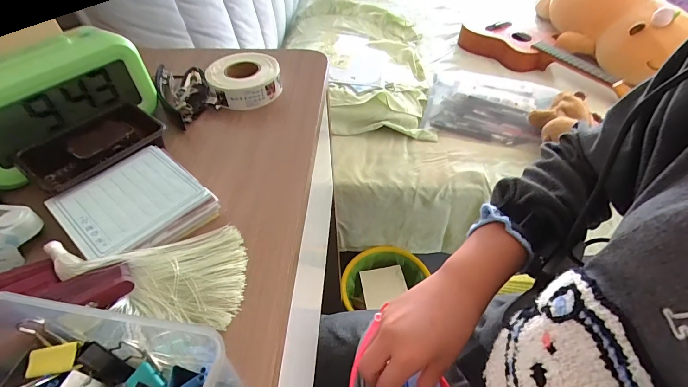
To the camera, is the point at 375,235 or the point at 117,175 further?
the point at 375,235

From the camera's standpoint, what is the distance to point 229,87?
0.320m

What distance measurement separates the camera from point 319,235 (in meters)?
0.883

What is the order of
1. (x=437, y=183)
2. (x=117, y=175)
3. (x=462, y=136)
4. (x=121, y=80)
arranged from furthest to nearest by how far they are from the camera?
(x=462, y=136) → (x=437, y=183) → (x=121, y=80) → (x=117, y=175)

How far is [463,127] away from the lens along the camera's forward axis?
84.3 centimetres

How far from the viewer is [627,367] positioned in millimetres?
186

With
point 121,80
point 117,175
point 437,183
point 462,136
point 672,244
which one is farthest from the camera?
point 462,136

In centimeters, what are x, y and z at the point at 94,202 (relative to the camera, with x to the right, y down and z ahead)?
(-16.0, 0.6, 22.8)

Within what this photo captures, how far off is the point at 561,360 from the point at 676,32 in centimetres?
105.0

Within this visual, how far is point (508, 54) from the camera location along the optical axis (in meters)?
1.050

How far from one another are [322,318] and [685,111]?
0.450 meters

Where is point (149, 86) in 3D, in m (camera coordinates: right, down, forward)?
(-0.169, -0.093, 0.309)

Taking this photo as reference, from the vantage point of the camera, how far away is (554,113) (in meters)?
0.771

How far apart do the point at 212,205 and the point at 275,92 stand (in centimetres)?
15.0

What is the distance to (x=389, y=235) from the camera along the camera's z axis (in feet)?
2.882

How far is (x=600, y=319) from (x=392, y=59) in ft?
3.058

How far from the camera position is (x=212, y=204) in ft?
0.777

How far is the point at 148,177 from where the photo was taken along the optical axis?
244 millimetres

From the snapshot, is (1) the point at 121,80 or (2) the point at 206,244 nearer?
(2) the point at 206,244

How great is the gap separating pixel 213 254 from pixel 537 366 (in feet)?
0.740

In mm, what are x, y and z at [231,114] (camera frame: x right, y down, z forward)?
(-105, -74, 332)

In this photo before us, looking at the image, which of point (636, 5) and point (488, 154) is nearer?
point (488, 154)

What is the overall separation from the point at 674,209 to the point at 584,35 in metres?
1.084
